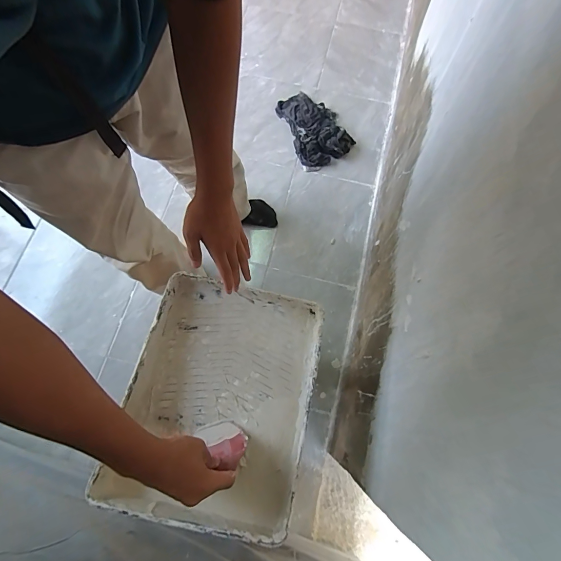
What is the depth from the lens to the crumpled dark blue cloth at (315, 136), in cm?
127.9
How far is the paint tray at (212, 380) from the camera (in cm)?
53.2
